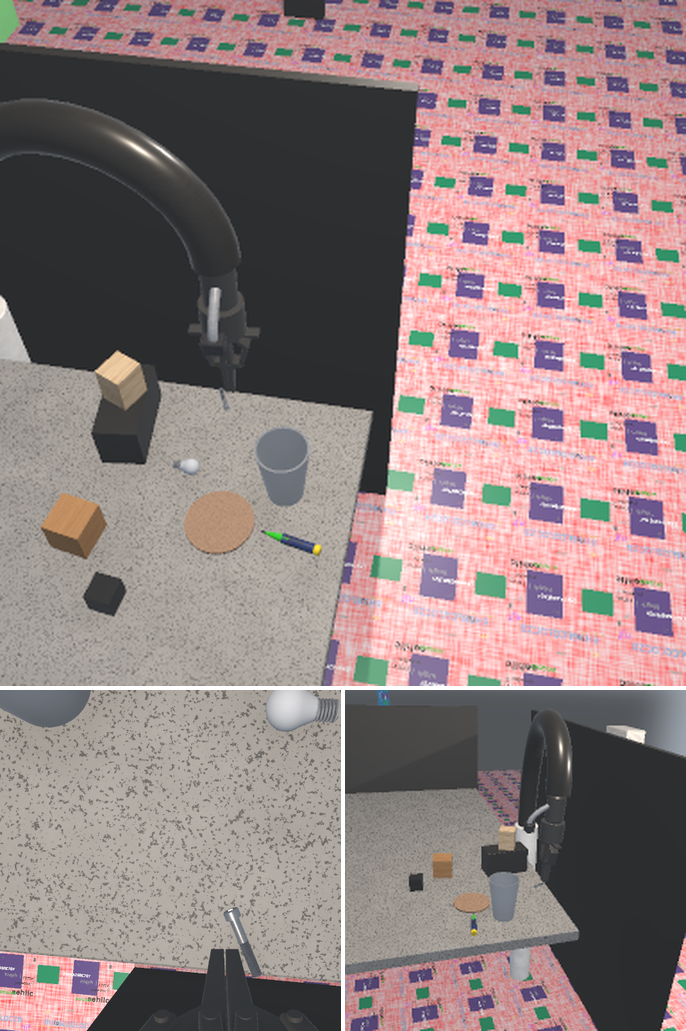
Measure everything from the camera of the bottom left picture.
### you're the gripper. is the bulb less than 20 cm from your fingertips?
a) Yes b) No
a)

### How far is the bolt from my fingertips?
a) 1.0 cm b) 2.2 cm c) 0.5 cm d) 4.6 cm
b)

